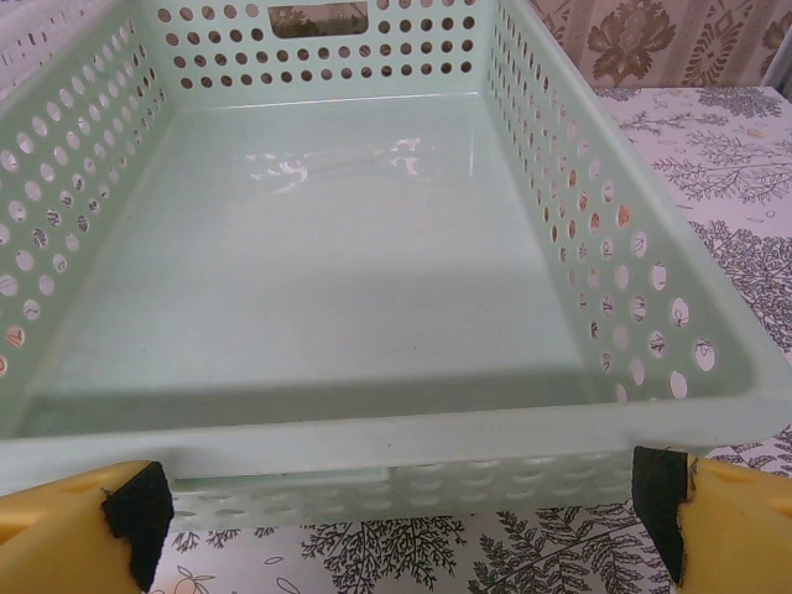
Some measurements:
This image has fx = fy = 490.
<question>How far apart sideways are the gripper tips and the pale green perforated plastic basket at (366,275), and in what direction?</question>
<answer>To line the gripper up with the pale green perforated plastic basket, it needs to move 1.6 cm left.</answer>
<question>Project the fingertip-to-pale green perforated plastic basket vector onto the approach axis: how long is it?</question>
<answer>Along the gripper's pointing direction, the pale green perforated plastic basket lies ahead of the fingertips by 15.6 cm.</answer>
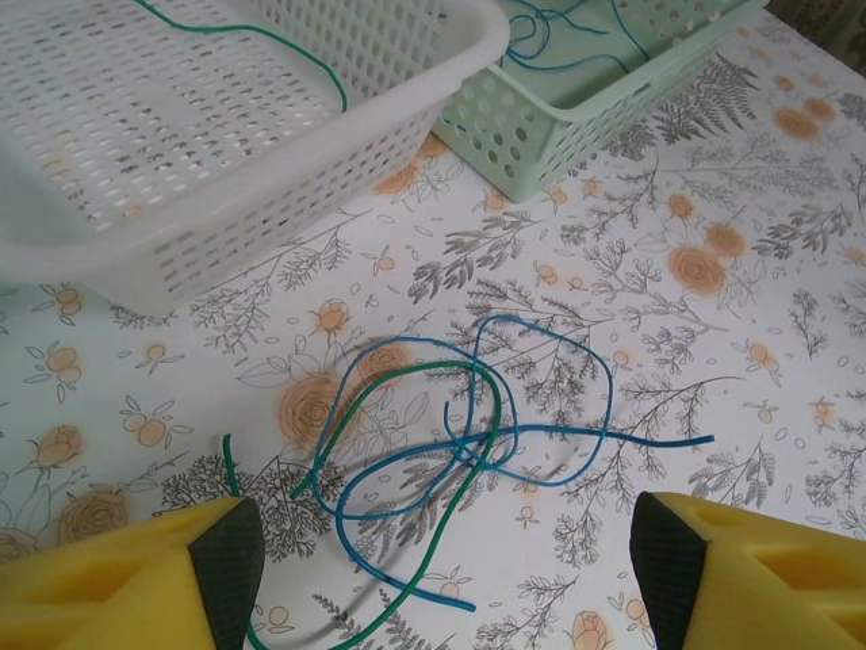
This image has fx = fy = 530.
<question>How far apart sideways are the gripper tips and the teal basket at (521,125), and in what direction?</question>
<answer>To line the gripper up with the teal basket at (521,125), it needs to move 4.5 cm right.</answer>
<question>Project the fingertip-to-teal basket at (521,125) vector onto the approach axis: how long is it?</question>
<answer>Along the gripper's pointing direction, the teal basket at (521,125) lies ahead of the fingertips by 25.2 cm.</answer>
